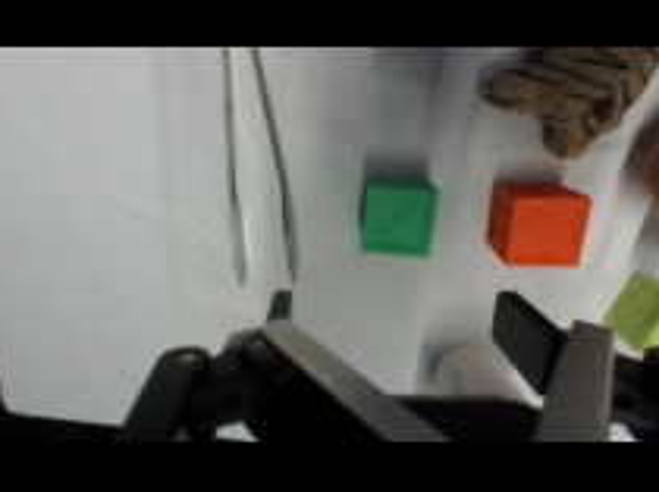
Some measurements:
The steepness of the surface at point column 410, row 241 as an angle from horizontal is 4 degrees.
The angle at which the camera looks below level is 70 degrees.
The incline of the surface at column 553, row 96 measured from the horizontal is 47 degrees.
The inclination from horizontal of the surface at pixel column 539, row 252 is 1 degree.
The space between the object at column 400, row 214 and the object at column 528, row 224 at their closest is 53 millimetres.
